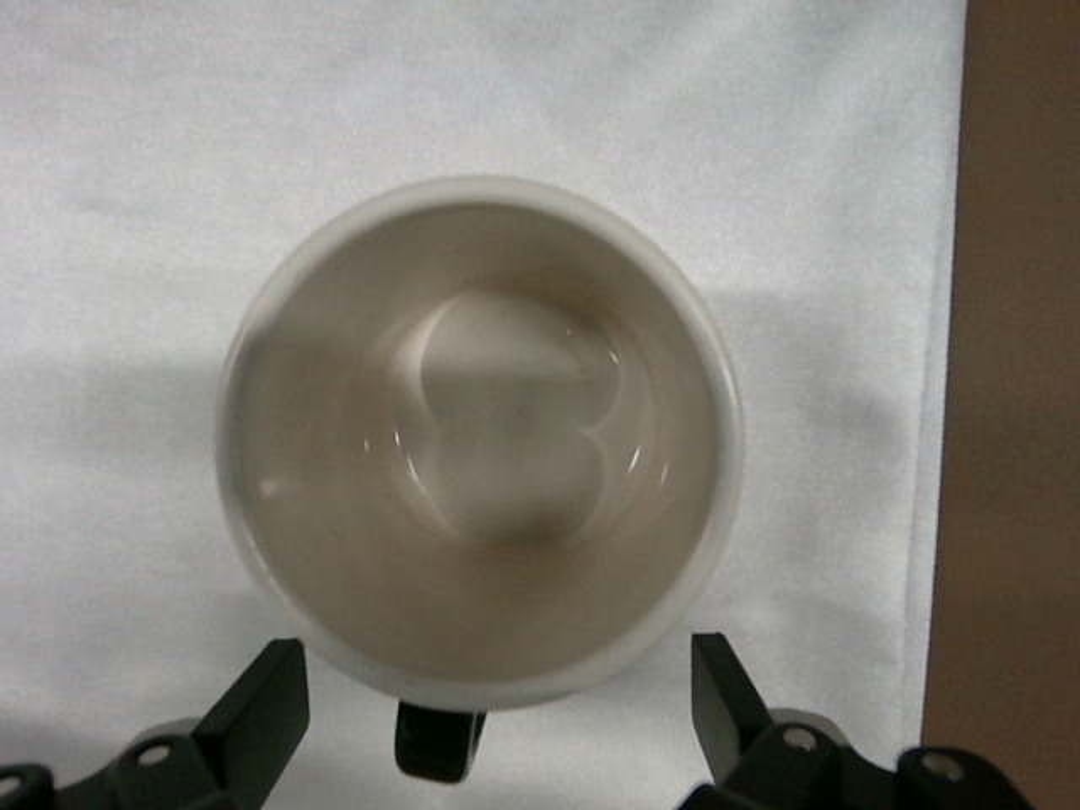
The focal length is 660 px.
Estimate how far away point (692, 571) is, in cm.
17.7
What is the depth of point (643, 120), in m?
0.19
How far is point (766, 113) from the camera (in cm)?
19.0
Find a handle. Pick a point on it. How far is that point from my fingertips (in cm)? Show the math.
Where the fingertips would meet: at (500, 645), depth ≈ 16.4 cm
Handle: at (436, 741), depth ≈ 14.3 cm
Ahead = object depth - fingertip depth = 14.3 - 16.4 = -2.1 cm
Right of the fingertips ≈ -1.3 cm
Down from the fingertips ≈ 1.4 cm
Distance = sqrt(ahead^2 + right^2 + down^2) = sqrt((-2.1)^2 + (-1.3)^2 + 1.4^2) = 2.8 cm
